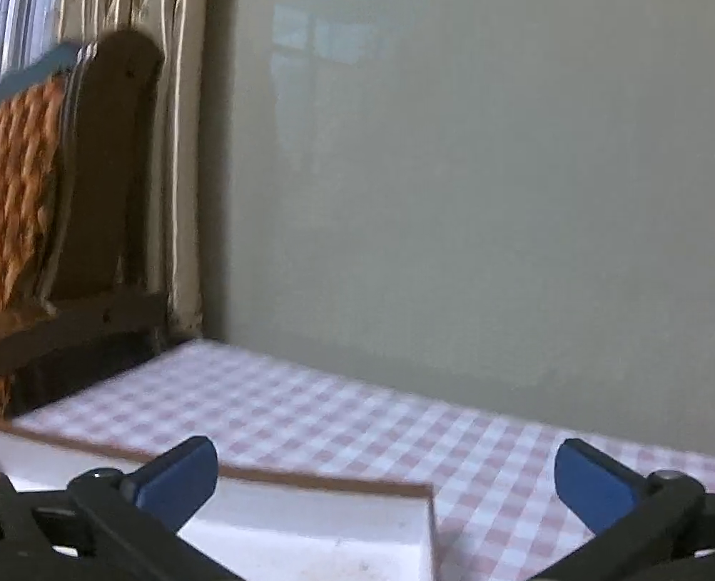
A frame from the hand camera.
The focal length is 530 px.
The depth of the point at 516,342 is 48 cm.
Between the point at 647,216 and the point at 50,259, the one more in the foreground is the point at 647,216.
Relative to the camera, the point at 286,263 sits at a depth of 61 cm.
